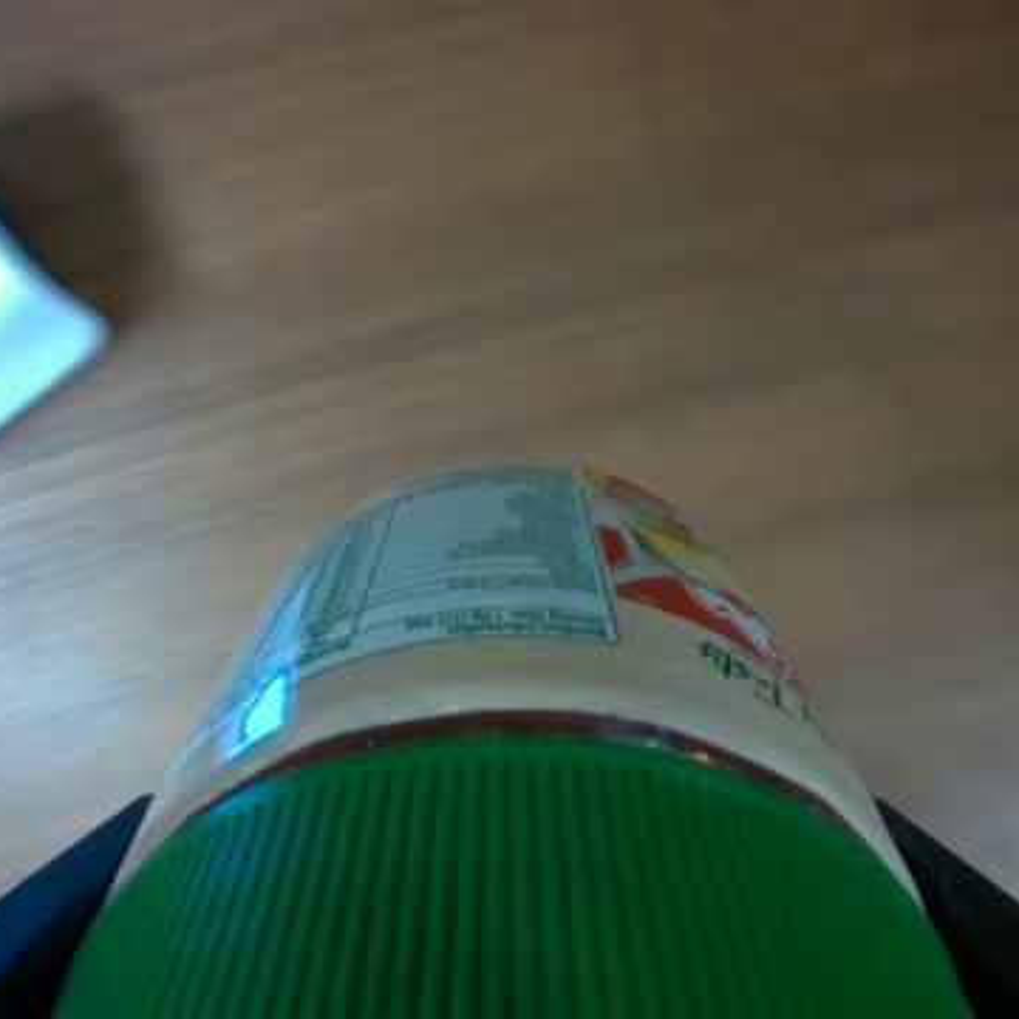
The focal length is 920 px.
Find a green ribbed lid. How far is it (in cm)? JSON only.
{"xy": [479, 876], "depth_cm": 5.8}
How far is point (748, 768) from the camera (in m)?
0.070
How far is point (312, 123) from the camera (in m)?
0.364
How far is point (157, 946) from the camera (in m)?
0.060
